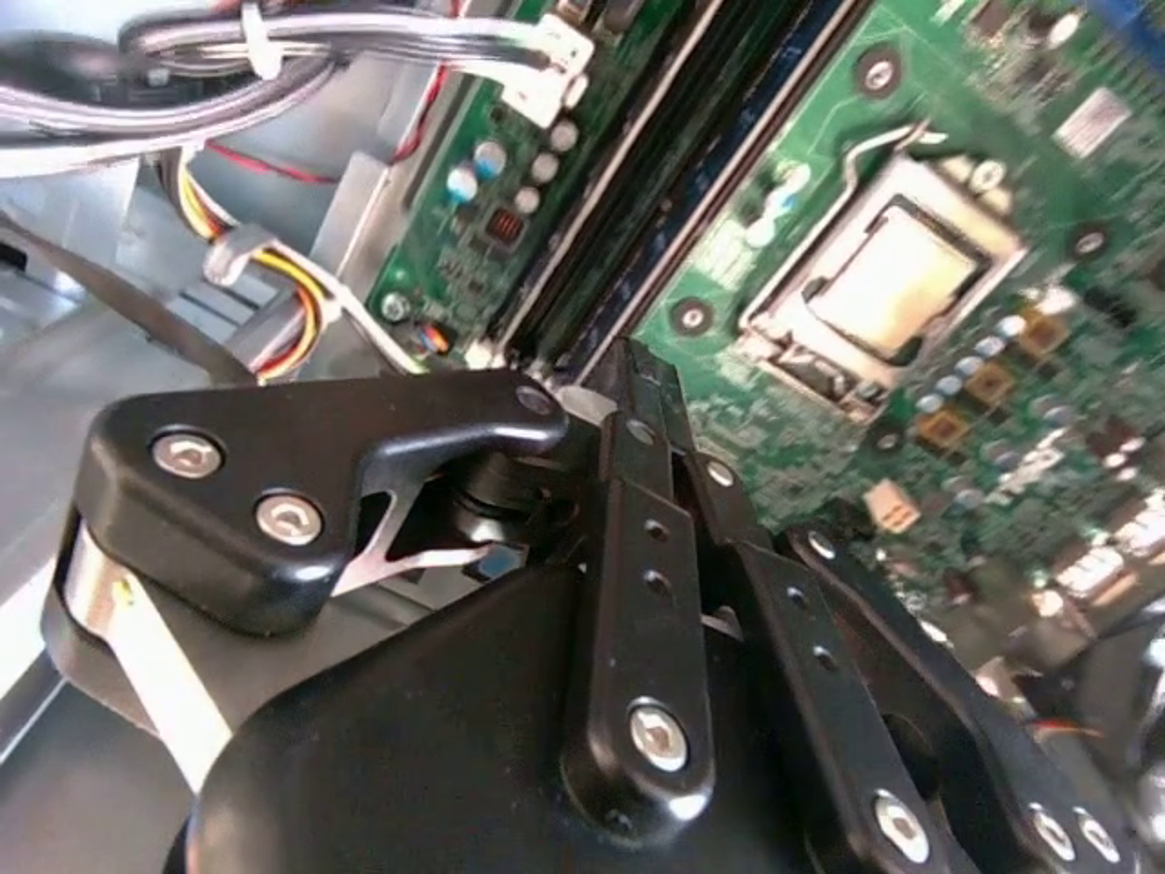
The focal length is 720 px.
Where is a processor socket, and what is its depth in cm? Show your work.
Position in the image: (892, 274)
Edge pixels: (789, 380), (967, 191)
Size in pixels = sqrt((967 - 789)**2 + (380 - 191)**2) = 260 px
Real size ~ 6.7 cm
Distance = focal length * real size / size in pixels = 720 * 6.7 / 260 = 18.6 cm
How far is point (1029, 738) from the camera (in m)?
0.094
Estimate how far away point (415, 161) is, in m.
0.196
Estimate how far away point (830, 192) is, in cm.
18.7
